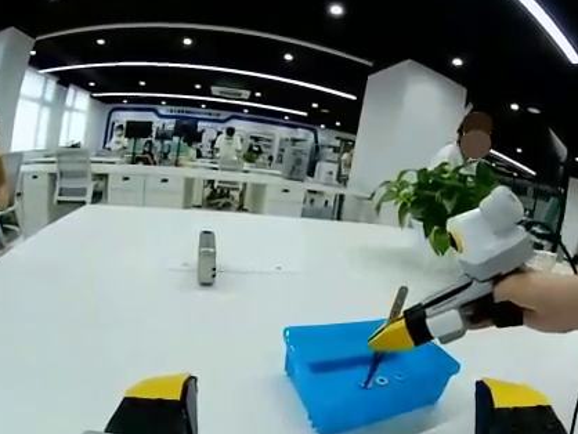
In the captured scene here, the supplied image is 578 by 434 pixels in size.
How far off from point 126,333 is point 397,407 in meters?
0.334

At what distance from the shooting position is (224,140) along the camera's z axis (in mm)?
4943

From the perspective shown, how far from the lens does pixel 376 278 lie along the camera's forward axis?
62.8 centimetres

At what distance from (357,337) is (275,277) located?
0.272 metres

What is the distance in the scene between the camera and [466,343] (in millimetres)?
369

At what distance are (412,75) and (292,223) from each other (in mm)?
2629

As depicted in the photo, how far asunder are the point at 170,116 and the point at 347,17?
386.8cm

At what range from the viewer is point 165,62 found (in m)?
3.818

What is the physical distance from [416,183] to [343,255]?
0.281m

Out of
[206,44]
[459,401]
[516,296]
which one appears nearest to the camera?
[516,296]

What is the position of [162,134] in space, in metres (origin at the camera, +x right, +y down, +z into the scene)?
(-2.383, -1.525, 4.919)

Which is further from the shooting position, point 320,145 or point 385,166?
point 320,145

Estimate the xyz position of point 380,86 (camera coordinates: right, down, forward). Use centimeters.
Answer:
(106.6, -164.0, 322.9)

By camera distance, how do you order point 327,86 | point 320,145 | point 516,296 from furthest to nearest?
point 320,145 → point 327,86 → point 516,296

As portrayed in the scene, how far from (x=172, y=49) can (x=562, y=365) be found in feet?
16.572

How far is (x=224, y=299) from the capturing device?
455 millimetres

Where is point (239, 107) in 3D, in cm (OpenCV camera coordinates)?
(-95.5, -200.9, 507.3)

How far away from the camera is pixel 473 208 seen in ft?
2.040

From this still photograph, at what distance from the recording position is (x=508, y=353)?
0.333m

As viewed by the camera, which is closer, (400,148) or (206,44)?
(400,148)

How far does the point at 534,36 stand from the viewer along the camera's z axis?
1.510 metres

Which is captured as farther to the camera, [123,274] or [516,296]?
[123,274]

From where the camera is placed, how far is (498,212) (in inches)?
8.02
